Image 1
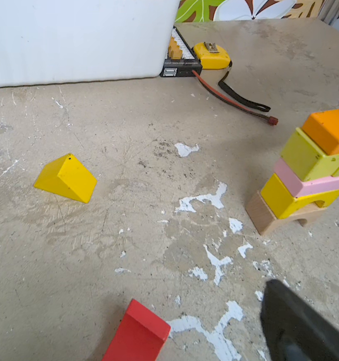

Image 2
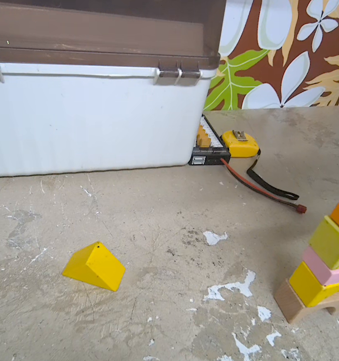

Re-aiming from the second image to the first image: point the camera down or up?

down

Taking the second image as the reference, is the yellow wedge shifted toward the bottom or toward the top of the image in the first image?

toward the top

